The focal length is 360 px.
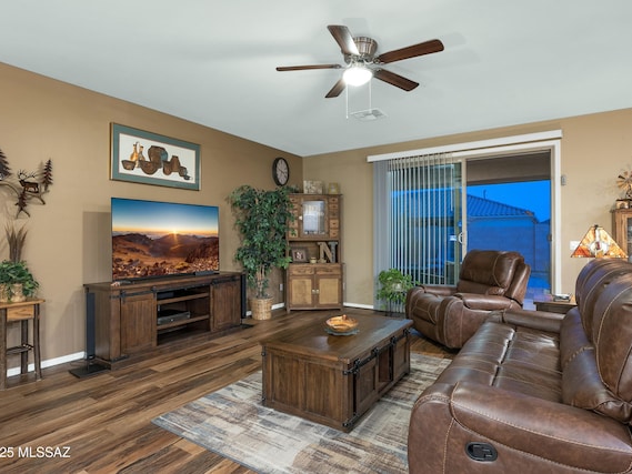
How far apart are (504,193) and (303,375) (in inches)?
269

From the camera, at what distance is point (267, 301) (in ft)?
17.2

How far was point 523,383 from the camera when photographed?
1.70 metres

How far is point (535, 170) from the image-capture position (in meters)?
6.23

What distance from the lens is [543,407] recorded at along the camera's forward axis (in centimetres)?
118

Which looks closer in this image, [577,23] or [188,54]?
[577,23]

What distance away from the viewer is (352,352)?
2.26 metres

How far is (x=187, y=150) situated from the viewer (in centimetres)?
463

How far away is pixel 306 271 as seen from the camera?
5.76m

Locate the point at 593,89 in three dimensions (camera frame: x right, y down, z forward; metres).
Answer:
(2.86, -1.52, 3.59)

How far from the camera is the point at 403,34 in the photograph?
8.74ft

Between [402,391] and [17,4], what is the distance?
3.76 m

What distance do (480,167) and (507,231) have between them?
1487 mm

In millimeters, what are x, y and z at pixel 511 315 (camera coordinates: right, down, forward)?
(1543, 622, 2773)

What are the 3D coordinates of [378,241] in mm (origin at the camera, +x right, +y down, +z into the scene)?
(1010, 72, 5760)

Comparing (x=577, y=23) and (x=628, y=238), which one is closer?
(x=577, y=23)

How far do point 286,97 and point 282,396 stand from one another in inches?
116

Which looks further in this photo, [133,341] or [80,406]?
[133,341]

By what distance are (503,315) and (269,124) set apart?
11.7 feet

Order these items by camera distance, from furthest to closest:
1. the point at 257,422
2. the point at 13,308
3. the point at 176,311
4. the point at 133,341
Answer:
1. the point at 176,311
2. the point at 133,341
3. the point at 13,308
4. the point at 257,422

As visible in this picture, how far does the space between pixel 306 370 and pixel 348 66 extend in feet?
7.87

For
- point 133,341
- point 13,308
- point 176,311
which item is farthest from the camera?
point 176,311

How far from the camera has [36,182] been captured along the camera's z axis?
3.35m
